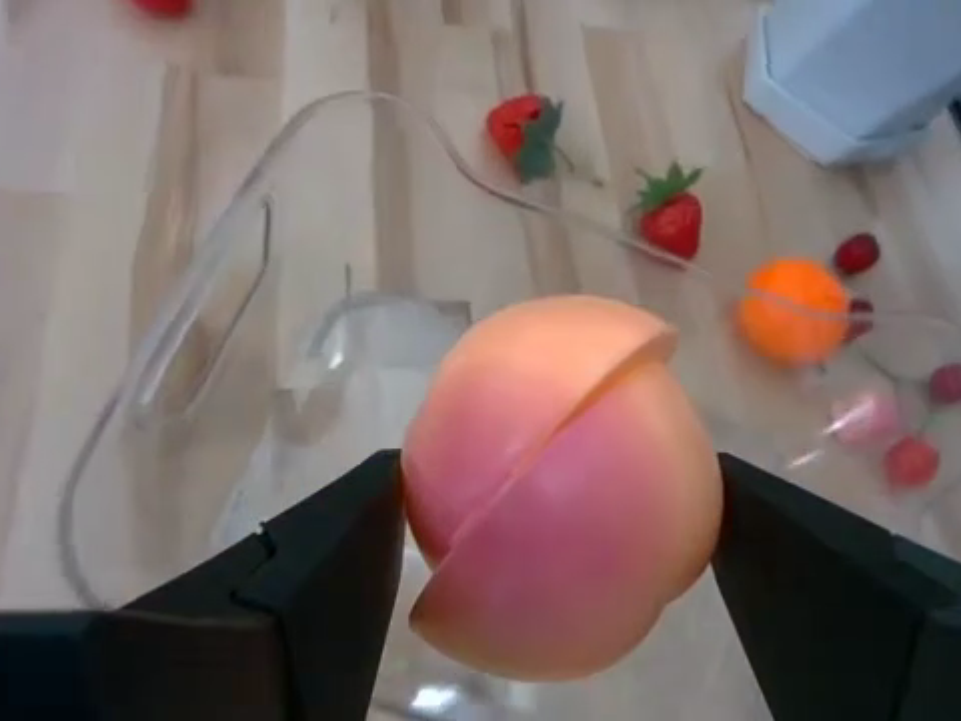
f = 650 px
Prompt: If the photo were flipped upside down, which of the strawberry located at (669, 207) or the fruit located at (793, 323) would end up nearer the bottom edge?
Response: The strawberry.

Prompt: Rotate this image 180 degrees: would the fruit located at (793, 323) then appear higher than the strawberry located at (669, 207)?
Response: Yes.

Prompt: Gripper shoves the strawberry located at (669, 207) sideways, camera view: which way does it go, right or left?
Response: Right.

